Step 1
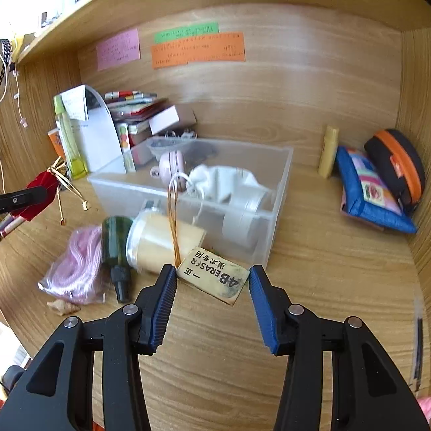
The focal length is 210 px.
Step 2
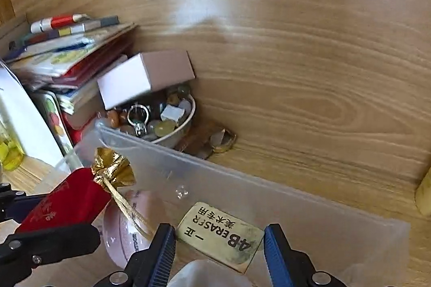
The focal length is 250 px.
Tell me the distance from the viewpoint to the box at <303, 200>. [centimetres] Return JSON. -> {"value_cm": 14.1}
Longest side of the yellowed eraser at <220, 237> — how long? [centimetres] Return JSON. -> {"value_cm": 4.0}
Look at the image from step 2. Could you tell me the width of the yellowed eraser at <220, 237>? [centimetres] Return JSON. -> {"value_cm": 2.3}
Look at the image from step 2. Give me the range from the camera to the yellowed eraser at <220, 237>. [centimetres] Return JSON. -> {"value_cm": 11.7}
